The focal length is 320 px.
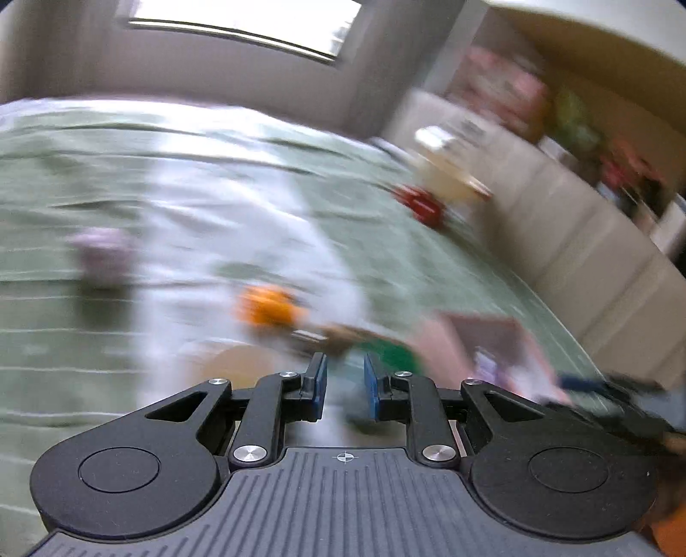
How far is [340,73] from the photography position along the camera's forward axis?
1.714 m

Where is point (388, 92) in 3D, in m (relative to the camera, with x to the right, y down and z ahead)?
(0.270, -1.193, 1.742)

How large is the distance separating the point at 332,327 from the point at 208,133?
0.685 m

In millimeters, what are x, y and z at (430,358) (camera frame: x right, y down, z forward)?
(113, 99, 408)

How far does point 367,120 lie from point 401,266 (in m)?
1.634

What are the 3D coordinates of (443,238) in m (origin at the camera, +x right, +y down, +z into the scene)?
(0.254, -0.118, 0.794)

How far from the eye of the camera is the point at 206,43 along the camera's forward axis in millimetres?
1318

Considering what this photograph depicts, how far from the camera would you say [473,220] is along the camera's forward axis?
905 mm

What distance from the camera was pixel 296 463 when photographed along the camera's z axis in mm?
57

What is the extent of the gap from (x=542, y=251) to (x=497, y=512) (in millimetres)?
831

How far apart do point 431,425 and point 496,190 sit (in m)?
0.927

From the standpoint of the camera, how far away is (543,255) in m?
0.707

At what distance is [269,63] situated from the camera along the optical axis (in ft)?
5.062

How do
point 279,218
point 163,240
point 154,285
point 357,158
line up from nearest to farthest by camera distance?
1. point 154,285
2. point 163,240
3. point 279,218
4. point 357,158

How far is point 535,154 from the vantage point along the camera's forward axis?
735mm

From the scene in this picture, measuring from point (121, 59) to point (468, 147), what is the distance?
186.7 centimetres

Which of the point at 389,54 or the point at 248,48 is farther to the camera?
the point at 389,54

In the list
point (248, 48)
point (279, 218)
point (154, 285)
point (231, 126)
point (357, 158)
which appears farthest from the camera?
point (248, 48)

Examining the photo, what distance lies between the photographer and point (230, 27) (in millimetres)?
1333

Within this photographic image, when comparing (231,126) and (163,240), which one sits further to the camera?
(231,126)

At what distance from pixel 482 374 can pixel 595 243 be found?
1.652ft

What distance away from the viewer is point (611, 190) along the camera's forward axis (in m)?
0.640

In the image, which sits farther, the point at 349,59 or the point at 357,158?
the point at 349,59
